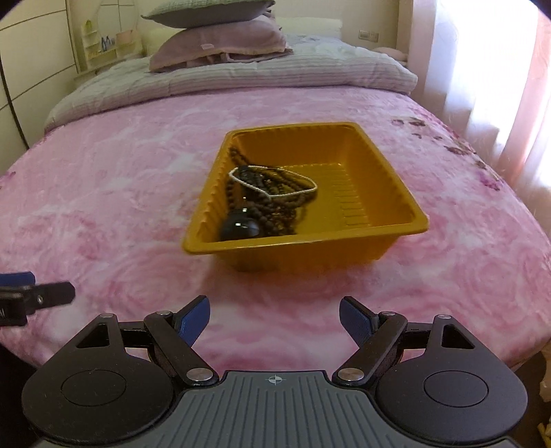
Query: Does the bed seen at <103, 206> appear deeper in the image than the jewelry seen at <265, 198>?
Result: yes
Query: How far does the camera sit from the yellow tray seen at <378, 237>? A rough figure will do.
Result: The depth is 8 inches.
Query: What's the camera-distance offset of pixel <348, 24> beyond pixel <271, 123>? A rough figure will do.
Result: 36 inches.
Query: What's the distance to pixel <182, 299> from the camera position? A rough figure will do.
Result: 9 inches.
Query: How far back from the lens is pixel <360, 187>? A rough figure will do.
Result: 13 inches.
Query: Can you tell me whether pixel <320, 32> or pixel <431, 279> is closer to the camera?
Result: Pixel <431, 279> is the nearer one.
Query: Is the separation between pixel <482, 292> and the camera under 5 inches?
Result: no
